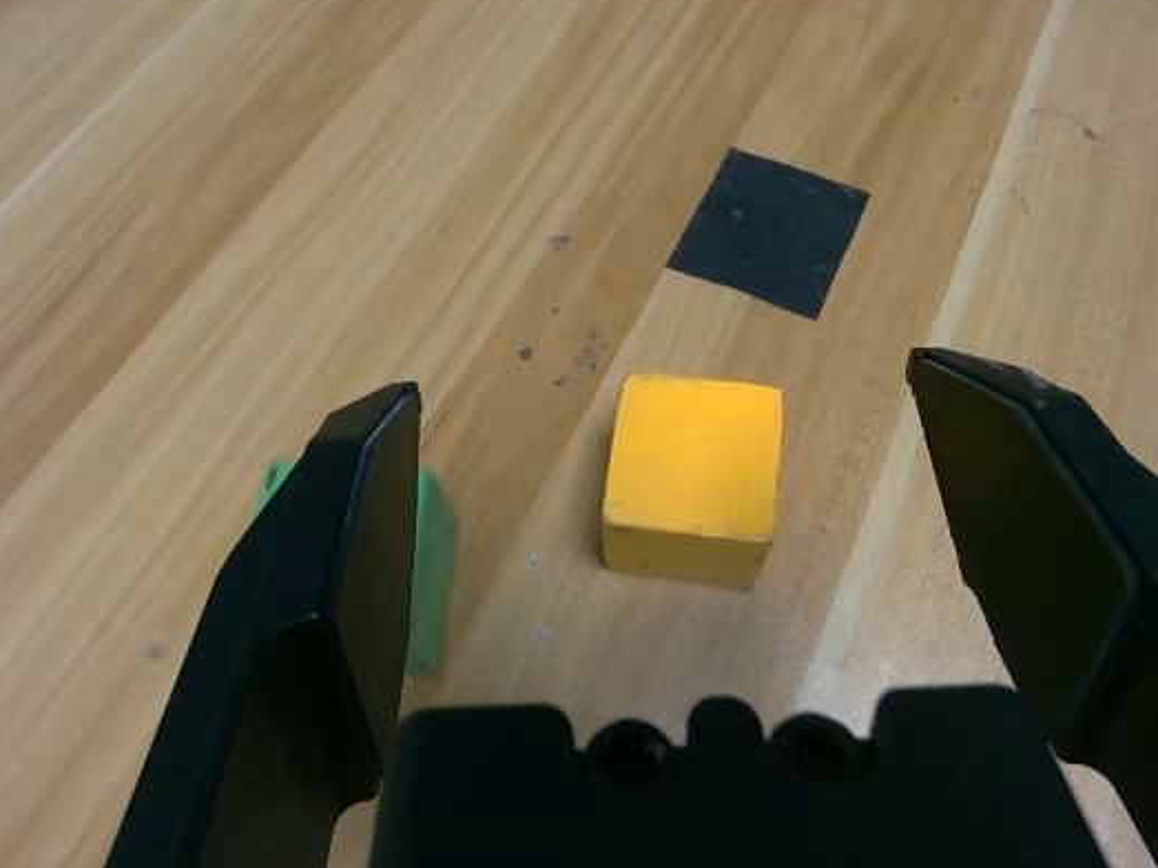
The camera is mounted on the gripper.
The width of the yellow block at 696,455 is 0.04 metres.
Going straight from the yellow block at 696,455 to the green block at 435,550 covers 0.07 metres.
